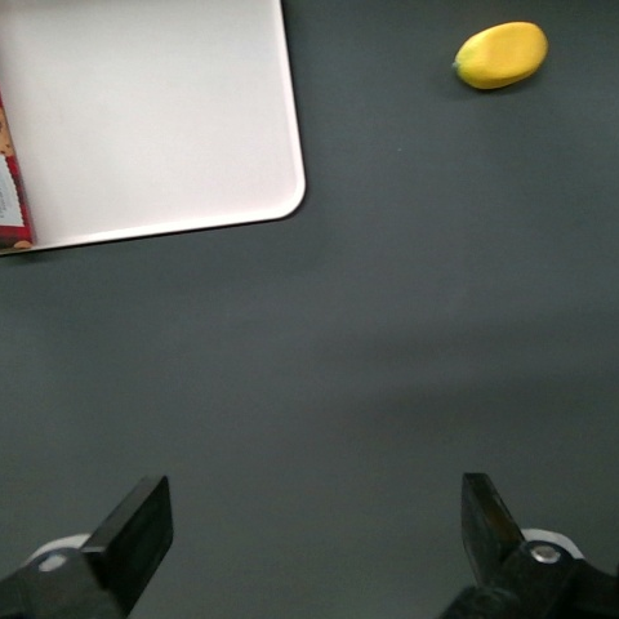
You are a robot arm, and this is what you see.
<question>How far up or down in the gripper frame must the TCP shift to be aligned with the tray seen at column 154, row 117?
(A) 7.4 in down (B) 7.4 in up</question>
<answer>(B)</answer>
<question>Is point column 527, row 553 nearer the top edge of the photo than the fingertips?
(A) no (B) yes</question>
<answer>(A)</answer>
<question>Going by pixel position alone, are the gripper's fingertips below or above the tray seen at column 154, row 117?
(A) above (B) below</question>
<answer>(B)</answer>
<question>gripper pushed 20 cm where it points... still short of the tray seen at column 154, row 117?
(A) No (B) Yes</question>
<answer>(B)</answer>
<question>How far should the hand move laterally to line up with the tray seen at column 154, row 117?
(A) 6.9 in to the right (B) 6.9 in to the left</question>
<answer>(B)</answer>
